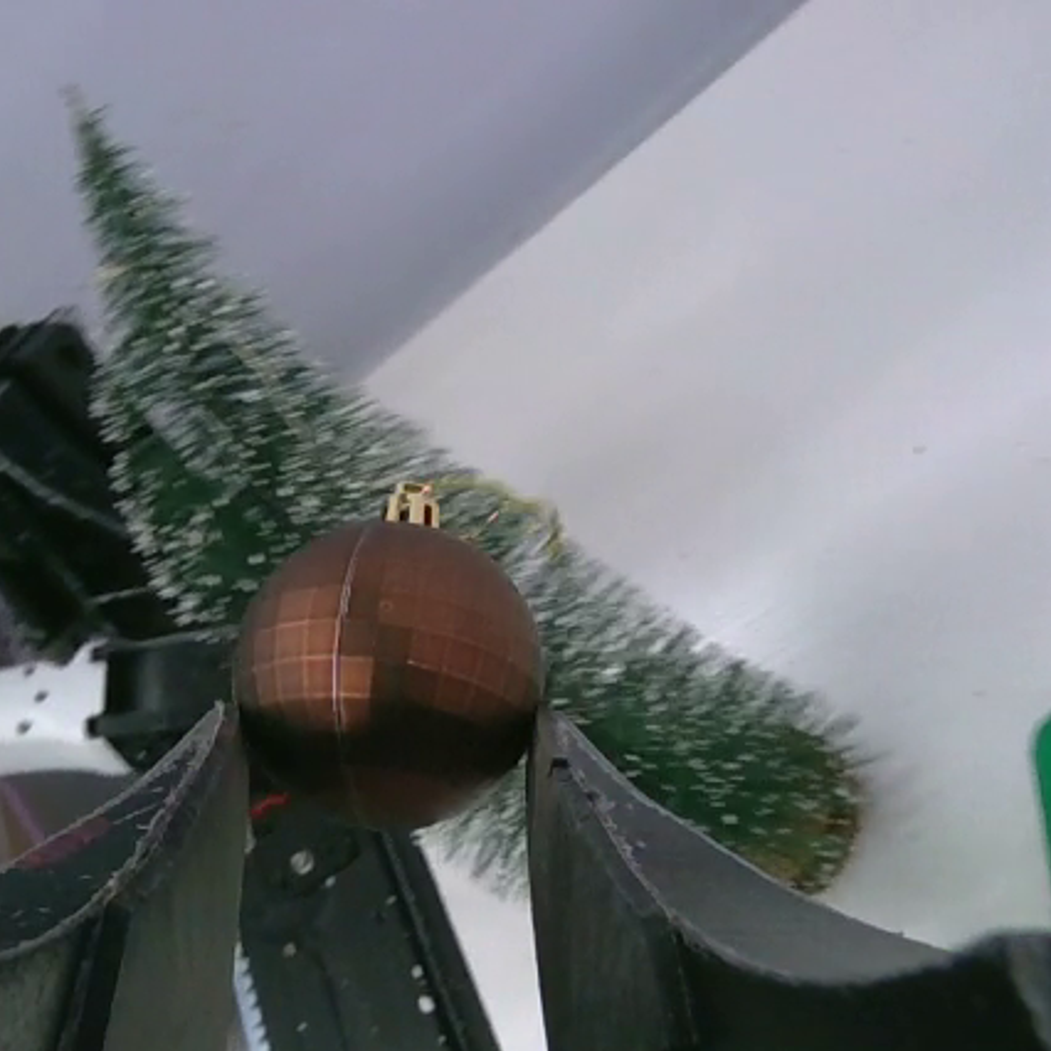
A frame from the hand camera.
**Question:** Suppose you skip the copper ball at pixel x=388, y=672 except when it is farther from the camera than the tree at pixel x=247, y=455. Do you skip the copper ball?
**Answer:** yes

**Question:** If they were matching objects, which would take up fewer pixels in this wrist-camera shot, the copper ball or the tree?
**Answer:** the tree

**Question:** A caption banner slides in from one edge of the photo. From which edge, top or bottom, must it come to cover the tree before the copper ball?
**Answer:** top

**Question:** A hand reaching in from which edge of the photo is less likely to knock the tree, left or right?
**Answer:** right

